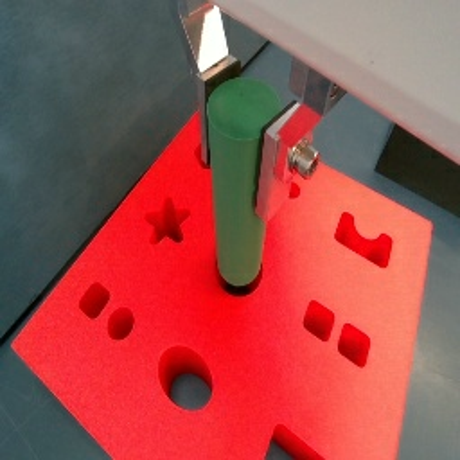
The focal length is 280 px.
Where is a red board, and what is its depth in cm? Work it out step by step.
Pixel: (315, 362)
Opposite edges: (78, 259), (406, 380)
Size in the image = √((406 − 78)² + (380 − 259)²) = 350 px
Real size ≈ 23.5 cm
Distance = focal length × real size ÷ size in the image = 280 × 23.5 ÷ 350 = 18.8 cm
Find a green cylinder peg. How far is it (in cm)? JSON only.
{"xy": [239, 108], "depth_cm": 12.4}
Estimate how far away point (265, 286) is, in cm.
20.3
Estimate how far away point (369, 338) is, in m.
0.187
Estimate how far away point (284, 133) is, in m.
0.108
